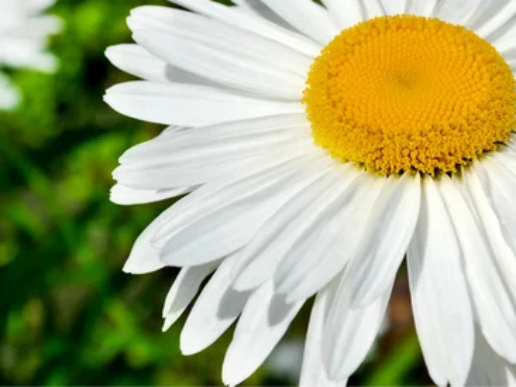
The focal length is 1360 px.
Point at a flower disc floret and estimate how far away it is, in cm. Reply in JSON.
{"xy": [410, 95], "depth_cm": 16.5}
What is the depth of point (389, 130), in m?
0.162
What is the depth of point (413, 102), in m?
0.164
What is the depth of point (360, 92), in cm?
16.5
